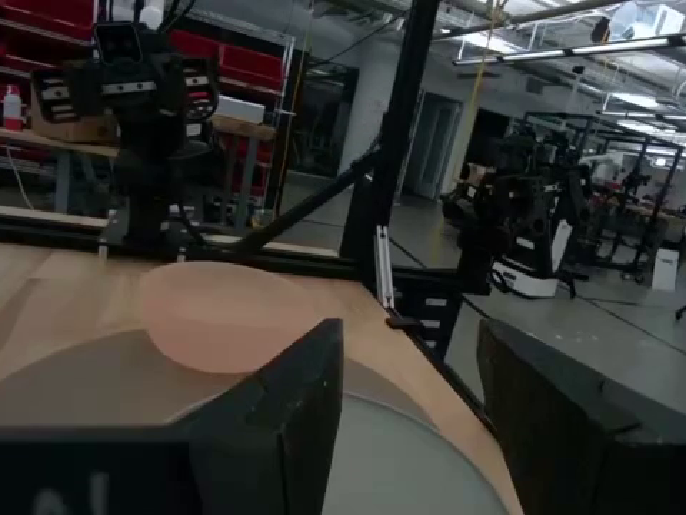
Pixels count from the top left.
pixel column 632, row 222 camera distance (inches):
176
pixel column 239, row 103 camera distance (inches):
104
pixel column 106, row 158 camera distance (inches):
97
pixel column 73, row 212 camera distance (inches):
116
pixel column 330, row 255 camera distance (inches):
35
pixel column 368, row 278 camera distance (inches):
32
